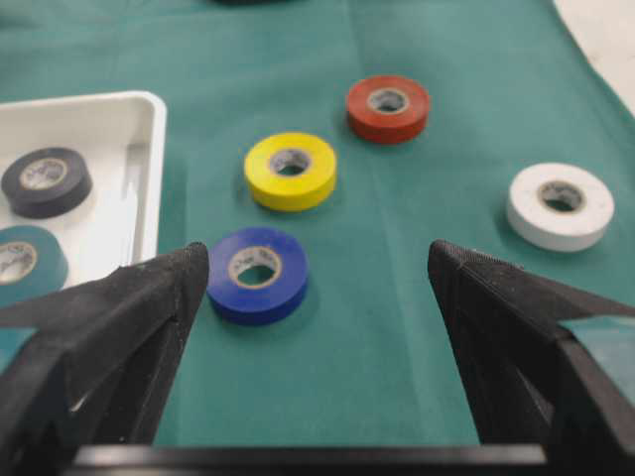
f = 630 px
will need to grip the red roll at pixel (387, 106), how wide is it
7.2 centimeters.
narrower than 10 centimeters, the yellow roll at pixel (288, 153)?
Yes.
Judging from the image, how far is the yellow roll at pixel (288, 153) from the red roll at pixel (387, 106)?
11.8 centimeters.
